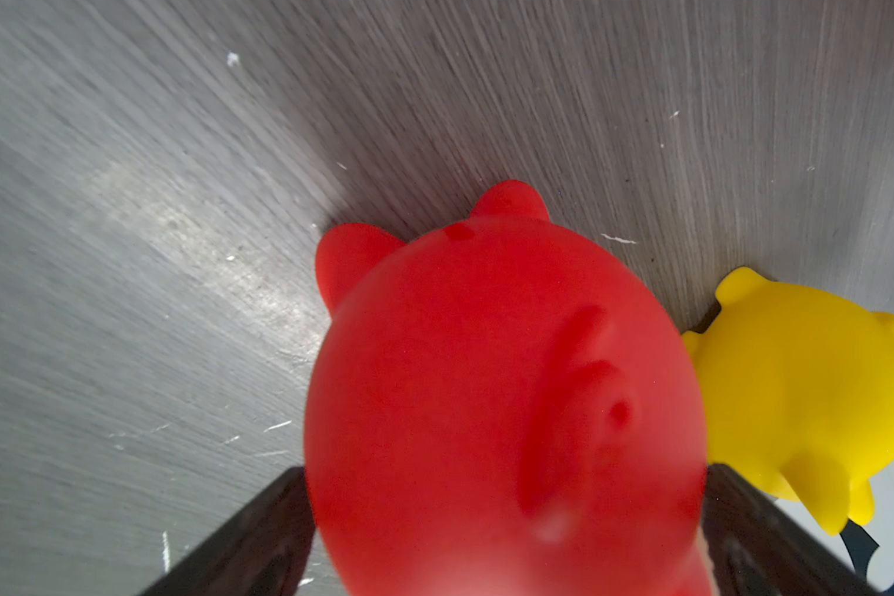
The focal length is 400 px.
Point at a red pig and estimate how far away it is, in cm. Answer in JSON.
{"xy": [506, 415], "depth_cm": 7.1}
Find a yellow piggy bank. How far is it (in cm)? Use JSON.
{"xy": [812, 388], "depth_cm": 18.9}
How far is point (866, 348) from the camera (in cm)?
18.8
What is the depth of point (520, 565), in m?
0.069
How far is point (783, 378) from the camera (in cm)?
19.6
